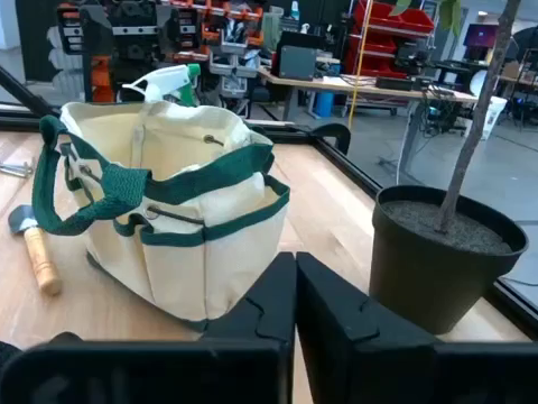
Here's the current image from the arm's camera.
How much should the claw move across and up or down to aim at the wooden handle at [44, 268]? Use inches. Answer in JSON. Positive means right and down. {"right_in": -7.6, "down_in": 4.1}
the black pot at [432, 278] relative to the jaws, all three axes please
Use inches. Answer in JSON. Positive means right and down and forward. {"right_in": 4.9, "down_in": 3.8, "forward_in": 5.8}
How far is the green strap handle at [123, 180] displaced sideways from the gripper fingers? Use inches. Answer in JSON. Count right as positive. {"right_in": -3.1}
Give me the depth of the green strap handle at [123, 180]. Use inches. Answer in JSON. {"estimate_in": 7.3}
